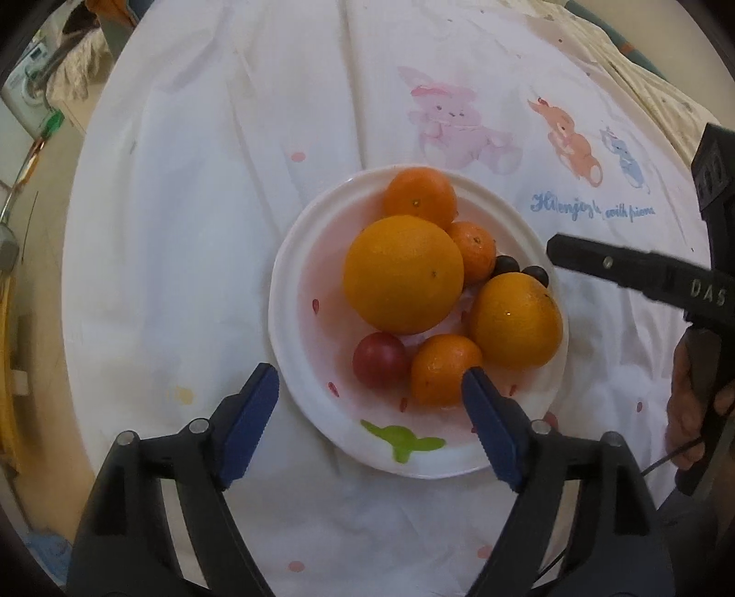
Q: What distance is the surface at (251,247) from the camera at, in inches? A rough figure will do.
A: About 6 in.
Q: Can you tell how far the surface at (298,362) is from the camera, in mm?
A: The surface at (298,362) sits about 136 mm away.
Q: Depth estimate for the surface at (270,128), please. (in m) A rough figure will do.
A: 0.18 m.
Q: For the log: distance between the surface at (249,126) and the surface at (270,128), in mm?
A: Somewhere around 18 mm.
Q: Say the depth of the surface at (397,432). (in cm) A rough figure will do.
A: It's about 14 cm away.
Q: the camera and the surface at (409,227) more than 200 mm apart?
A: no
